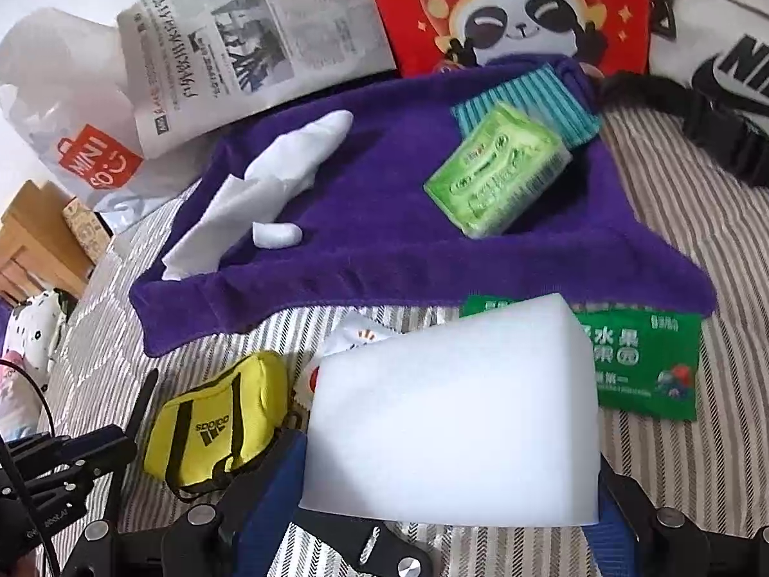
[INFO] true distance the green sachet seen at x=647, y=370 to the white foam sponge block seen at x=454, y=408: 12.0 cm
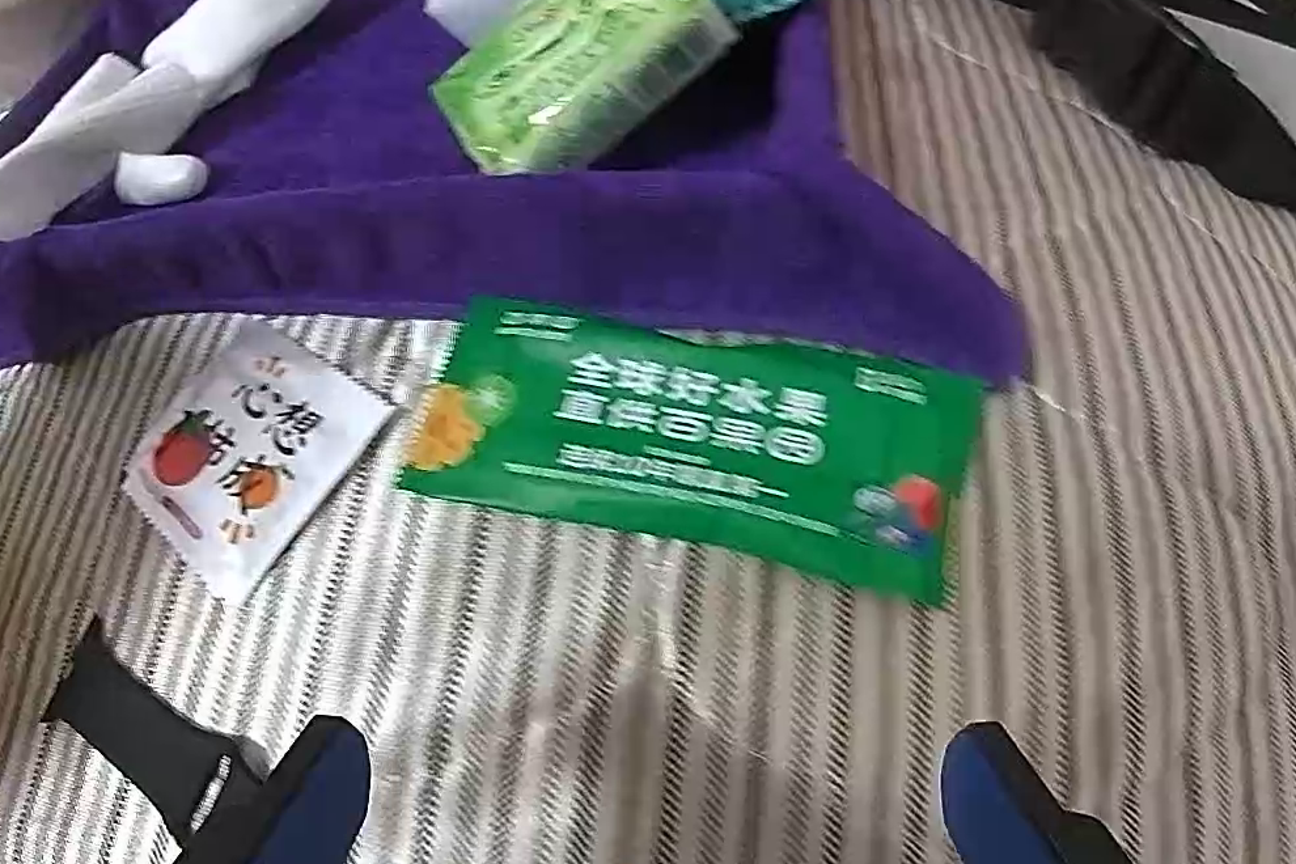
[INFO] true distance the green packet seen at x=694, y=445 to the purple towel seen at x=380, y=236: 9.3 cm
